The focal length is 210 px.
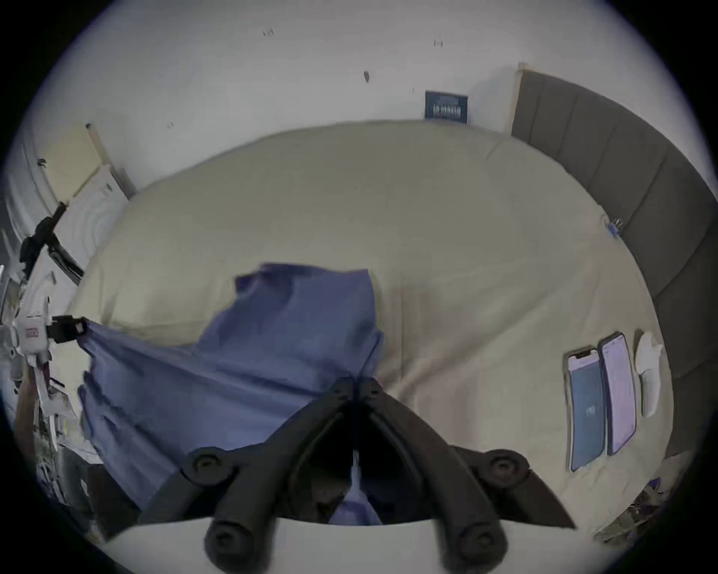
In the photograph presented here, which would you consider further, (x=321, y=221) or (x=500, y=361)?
(x=321, y=221)

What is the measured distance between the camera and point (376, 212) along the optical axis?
298 mm

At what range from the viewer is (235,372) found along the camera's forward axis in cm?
18.2

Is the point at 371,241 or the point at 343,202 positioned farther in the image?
the point at 343,202

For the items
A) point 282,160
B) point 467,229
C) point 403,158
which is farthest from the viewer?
point 282,160

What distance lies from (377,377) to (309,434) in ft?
0.43

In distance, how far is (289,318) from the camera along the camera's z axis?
0.683ft

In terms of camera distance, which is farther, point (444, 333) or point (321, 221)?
point (321, 221)

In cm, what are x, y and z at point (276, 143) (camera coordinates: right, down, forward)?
(-29.3, -51.0, 60.3)

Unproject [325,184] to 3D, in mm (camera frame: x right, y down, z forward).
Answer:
(-62, -192, 362)

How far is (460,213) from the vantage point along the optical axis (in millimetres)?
281

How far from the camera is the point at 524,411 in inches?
5.58

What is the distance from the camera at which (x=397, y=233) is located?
27.0cm

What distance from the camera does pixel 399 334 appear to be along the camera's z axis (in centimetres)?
20.1

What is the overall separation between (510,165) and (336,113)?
2.205 feet

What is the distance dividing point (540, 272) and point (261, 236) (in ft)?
1.31

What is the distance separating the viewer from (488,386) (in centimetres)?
16.3

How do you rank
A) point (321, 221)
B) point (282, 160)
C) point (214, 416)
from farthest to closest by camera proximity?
point (282, 160), point (321, 221), point (214, 416)

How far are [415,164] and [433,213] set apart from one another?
0.17 m

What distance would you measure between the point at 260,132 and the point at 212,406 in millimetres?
998

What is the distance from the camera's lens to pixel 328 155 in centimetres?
45.2

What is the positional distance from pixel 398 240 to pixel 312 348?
16.7 cm

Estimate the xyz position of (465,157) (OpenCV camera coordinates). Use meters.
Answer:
(0.243, -0.296, 0.387)
